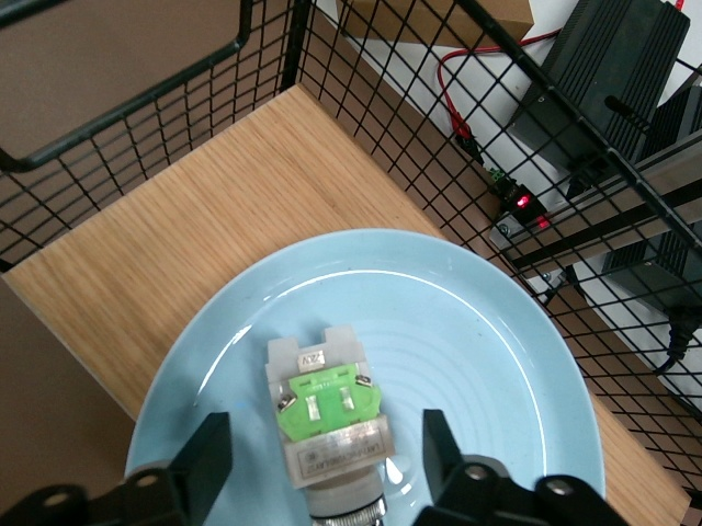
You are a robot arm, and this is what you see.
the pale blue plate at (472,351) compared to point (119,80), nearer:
pale blue plate at (472,351)
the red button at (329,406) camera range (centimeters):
14.4
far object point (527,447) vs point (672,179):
point (672,179)
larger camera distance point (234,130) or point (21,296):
point (234,130)
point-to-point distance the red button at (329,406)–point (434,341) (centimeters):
6.6
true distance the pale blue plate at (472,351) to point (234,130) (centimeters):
14.9
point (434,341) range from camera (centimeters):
19.1
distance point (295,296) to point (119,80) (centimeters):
29.7
